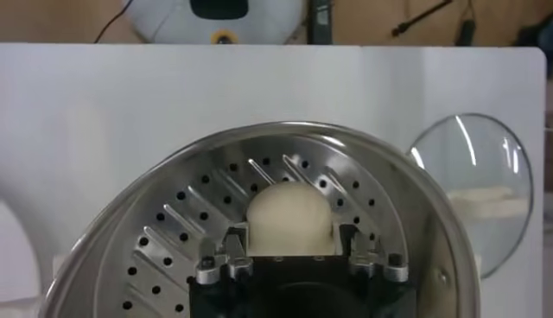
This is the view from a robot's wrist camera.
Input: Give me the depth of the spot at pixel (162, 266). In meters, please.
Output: 0.230 m.
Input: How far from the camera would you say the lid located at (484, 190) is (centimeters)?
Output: 48.9 cm.
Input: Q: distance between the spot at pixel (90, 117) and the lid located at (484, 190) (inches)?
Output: 24.0 in.
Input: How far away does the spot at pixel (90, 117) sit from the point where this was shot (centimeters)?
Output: 33.4 cm.
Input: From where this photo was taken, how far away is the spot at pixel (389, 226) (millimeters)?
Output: 274 mm.
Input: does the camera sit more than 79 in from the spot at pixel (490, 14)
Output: No.
